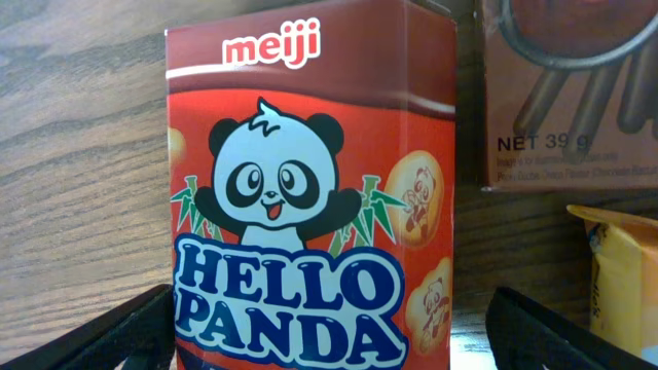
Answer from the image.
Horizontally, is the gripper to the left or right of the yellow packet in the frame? Left
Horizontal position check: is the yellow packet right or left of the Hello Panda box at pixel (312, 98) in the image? Right
